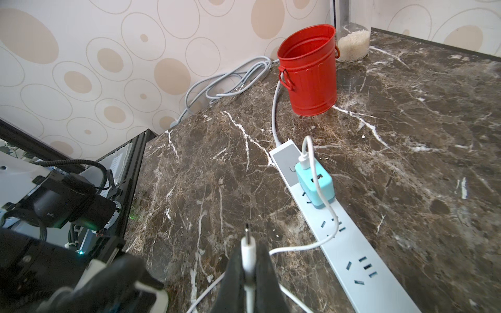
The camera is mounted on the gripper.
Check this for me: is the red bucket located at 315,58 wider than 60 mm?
Yep
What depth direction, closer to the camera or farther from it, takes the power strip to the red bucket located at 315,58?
Farther
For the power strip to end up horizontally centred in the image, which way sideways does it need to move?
Left
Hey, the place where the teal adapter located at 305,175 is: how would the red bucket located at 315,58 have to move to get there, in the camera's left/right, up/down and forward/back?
Left 41 mm / down 161 mm / back 78 mm
